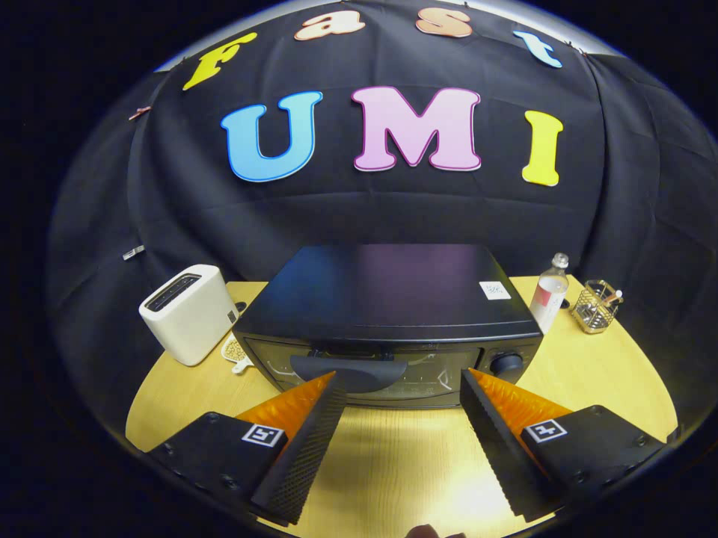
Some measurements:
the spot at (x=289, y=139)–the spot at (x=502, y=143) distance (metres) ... 0.66
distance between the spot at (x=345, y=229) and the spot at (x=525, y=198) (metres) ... 0.62
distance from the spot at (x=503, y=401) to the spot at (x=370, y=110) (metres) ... 0.79
